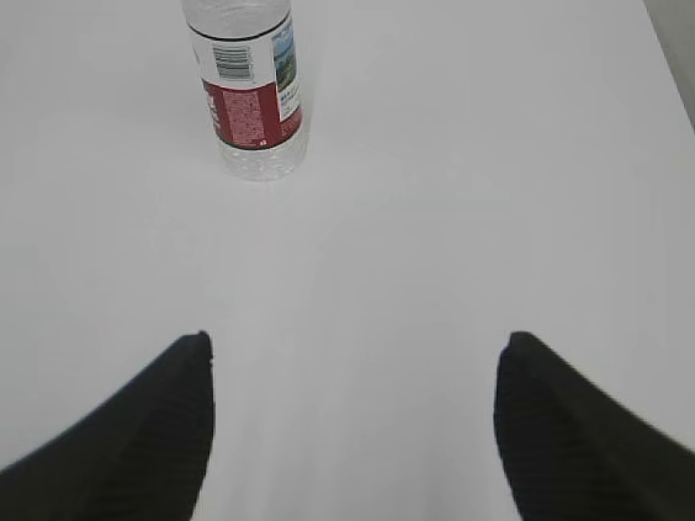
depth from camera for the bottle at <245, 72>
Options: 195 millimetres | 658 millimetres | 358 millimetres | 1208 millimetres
358 millimetres

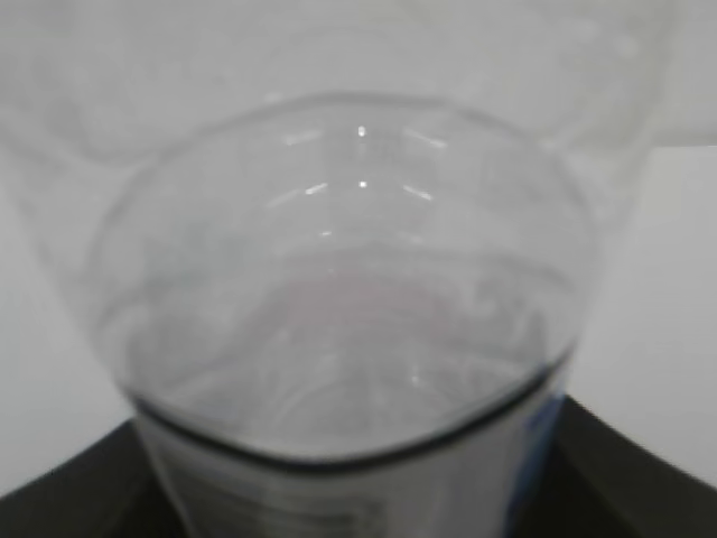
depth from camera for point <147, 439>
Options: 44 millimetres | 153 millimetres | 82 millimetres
82 millimetres

